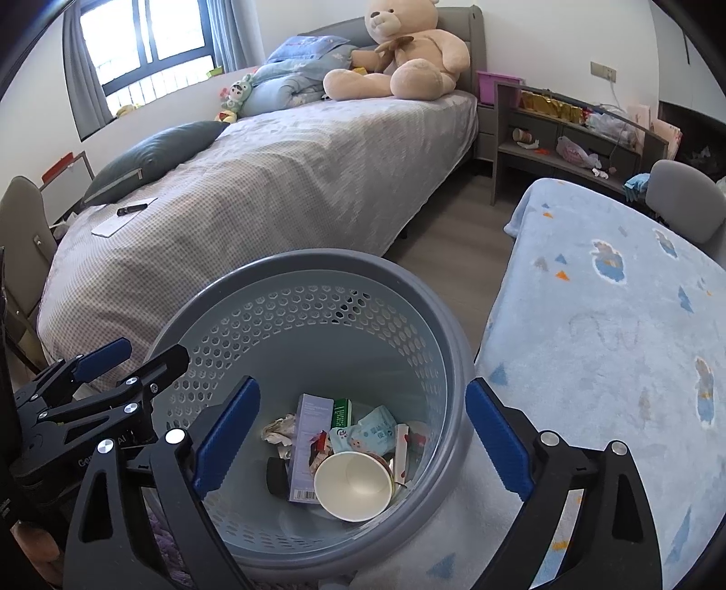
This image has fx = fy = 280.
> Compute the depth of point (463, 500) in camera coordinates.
0.123 m
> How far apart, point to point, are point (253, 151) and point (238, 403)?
0.519 m
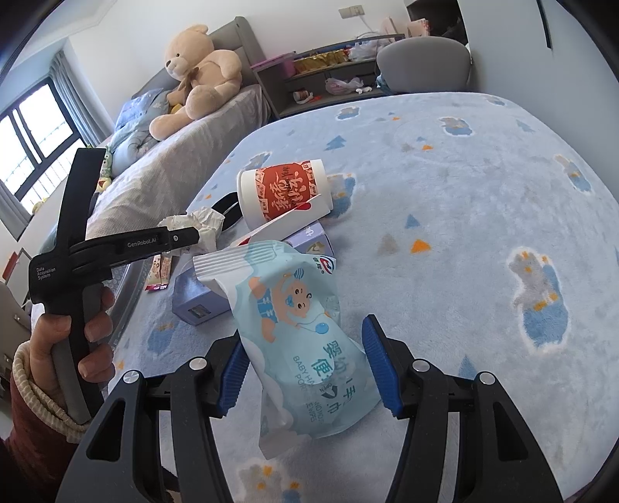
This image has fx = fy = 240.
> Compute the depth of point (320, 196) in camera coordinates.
0.179 m
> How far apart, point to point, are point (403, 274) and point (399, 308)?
0.028 m
